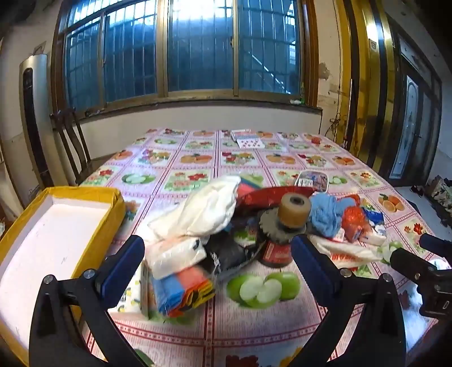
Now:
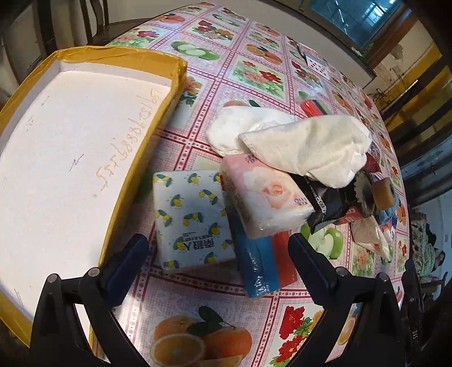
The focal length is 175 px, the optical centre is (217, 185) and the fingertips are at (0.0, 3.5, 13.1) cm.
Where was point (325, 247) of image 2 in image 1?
[267, 292]
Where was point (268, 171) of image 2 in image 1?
[166, 241]
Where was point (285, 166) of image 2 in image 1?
[173, 233]
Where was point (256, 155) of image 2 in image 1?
[160, 235]
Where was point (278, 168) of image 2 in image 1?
[171, 236]
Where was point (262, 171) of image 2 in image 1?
[162, 243]
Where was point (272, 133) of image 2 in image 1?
[164, 216]
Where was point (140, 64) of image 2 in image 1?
[98, 198]
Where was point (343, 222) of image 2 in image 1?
[286, 261]
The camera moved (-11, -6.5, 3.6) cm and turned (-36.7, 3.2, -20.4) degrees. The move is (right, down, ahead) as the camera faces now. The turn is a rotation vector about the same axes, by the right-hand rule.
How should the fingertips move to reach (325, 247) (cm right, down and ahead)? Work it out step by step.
Match in image 1: (267, 292)
Lens distortion: too large to triangulate
Depth ≈ 17.4 cm
Right of the camera ≈ 13.2 cm
Down from the camera ≈ 7.7 cm
Offset = (right, down, depth) - fingertips = (13.2, 7.7, 17.4) - (0.0, 3.5, 13.1) = (13.2, 4.2, 4.3) cm
If I closed now, would that point be between the fingertips? no
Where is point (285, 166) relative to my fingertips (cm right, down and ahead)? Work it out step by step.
Match in image 1: (173, 233)
Lens distortion: small
With the camera's turn undone = (173, 233) rotated by (36.7, -3.2, 20.4) degrees = (165, 96)
Disparity in x = 165 - 285 = -120 px
Pixels from centre = 165 - 217 = -52 px
Depth = (focal length × move right - pixels from centre × move ahead) / disparity = (175 × (-11) - (-52) × 3.6) / (-120) = (-1925 - (-187.2)) / (-120) = -1737.8 / (-120) = 14.5 cm
Right of the camera ≈ 5.9 cm
Down from the camera ≈ -1.7 cm
Offset = (right, down, depth) - fingertips = (5.9, -1.7, 14.5) - (0.0, 3.5, 13.1) = (5.9, -5.2, 1.4) cm
If I closed now, would that point be between the fingertips? no
